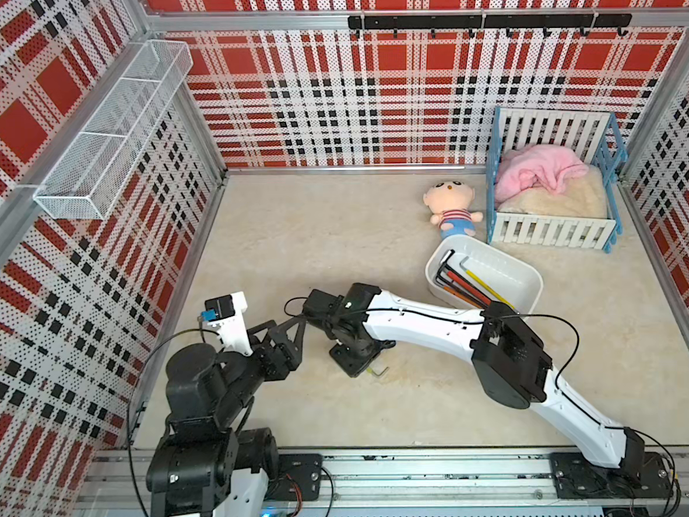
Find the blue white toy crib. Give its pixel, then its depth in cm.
(552, 175), 101.5 cm
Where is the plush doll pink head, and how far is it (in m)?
(450, 202), 1.061 m
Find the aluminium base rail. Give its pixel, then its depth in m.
(322, 500), 0.738 m
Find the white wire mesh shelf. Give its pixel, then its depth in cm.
(84, 183), 69.5 cm
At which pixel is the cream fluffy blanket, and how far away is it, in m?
(586, 197), 1.059 m
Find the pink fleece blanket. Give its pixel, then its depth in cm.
(522, 166), 100.8 cm
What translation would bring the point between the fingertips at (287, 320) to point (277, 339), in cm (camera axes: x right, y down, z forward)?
1.1, 0.5, -9.0
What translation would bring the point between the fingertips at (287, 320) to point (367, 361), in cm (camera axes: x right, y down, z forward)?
12.5, 10.0, 8.9
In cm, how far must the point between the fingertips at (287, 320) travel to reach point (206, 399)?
20.7
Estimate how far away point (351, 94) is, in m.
1.101
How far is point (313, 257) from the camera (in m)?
1.058
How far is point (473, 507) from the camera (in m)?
0.727
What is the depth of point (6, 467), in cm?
60.6
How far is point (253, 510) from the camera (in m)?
0.613
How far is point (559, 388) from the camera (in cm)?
60.1
